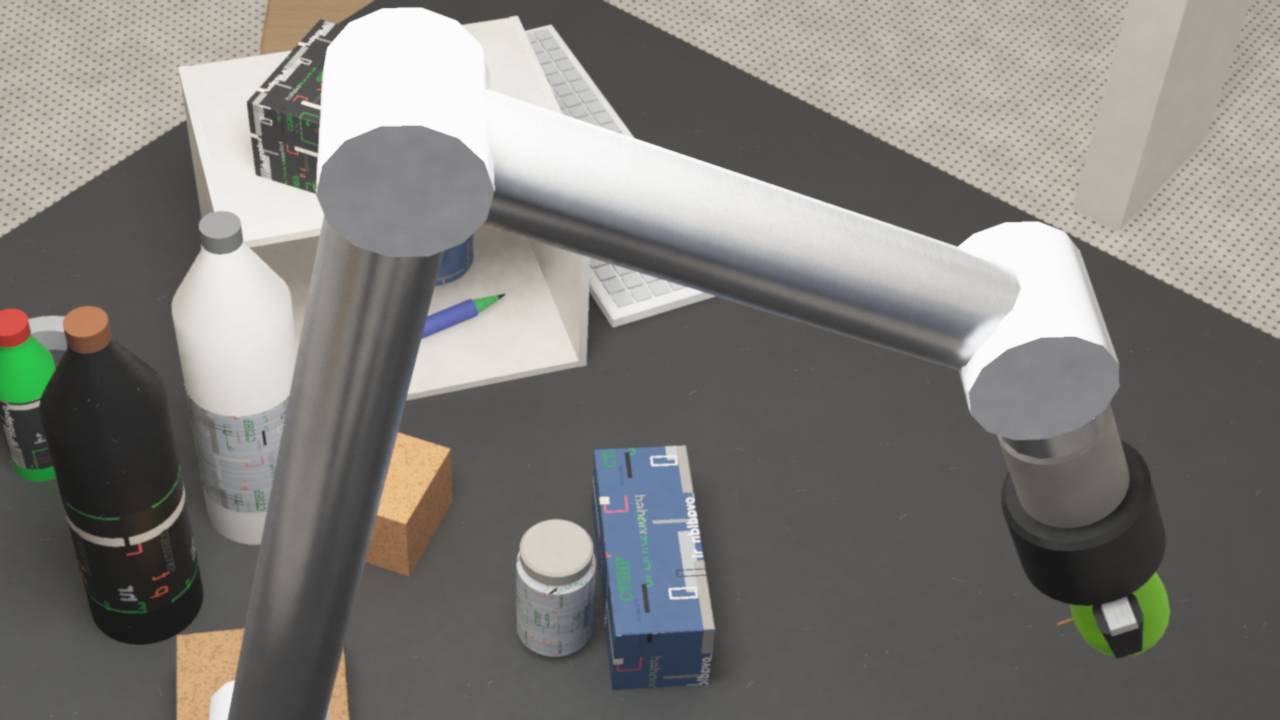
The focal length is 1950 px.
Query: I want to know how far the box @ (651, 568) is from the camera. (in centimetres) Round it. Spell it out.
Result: One hundred fifty centimetres
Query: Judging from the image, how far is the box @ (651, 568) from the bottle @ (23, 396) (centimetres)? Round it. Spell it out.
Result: Fifty-two centimetres
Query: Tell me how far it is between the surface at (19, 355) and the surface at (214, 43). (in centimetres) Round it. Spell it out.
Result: One hundred ninety-five centimetres
